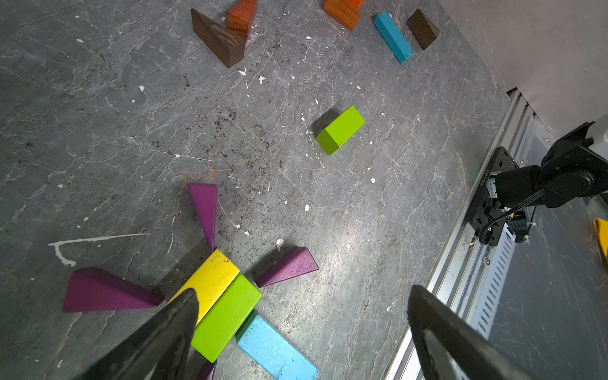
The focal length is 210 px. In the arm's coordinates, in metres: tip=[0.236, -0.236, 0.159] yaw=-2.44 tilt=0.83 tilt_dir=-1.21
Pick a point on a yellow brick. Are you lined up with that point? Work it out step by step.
Yellow brick: at (213, 278)
Going straight down, the gripper lands at: (257, 272)
Error right in the image ~ -0.042 m
Error up in the image ~ 0.000 m
Image right, in the arm's axes = (cos(yaw), sin(yaw)) = (cos(-2.44), sin(-2.44)) = (-0.764, -0.645)
Image up, in the arm's axes = (-sin(yaw), cos(yaw)) = (0.645, -0.764)
Move = error right * image right + error up * image up = -0.042 * (-0.764, -0.645) + 0.000 * (0.645, -0.764) = (0.032, 0.027) m
Target = tip + move = (0.236, -0.236) + (0.032, 0.027) = (0.268, -0.209) m
Distance to move = sqrt(0.032**2 + 0.027**2) = 0.042 m
Lined up (within 0.02 m)? 0.042 >= 0.02, so no
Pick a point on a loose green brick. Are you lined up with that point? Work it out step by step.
Loose green brick: at (340, 130)
Going straight down, the gripper lands at: (257, 272)
Error right in the image ~ 0.090 m
Error up in the image ~ 0.157 m
Image right, in the arm's axes = (cos(yaw), sin(yaw)) = (cos(-2.44), sin(-2.44)) = (-0.764, -0.645)
Image up, in the arm's axes = (-sin(yaw), cos(yaw)) = (0.645, -0.764)
Move = error right * image right + error up * image up = 0.090 * (-0.764, -0.645) + 0.157 * (0.645, -0.764) = (0.033, -0.178) m
Target = tip + move = (0.236, -0.236) + (0.033, -0.178) = (0.269, -0.414) m
Distance to move = sqrt(0.033**2 + (-0.178)**2) = 0.181 m
Lined up (within 0.02 m)? 0.181 >= 0.02, so no
